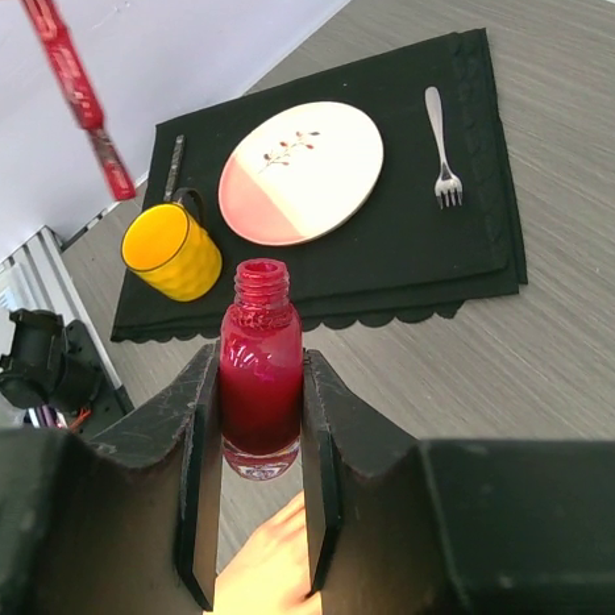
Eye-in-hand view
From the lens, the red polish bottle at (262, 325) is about 5 inches away.
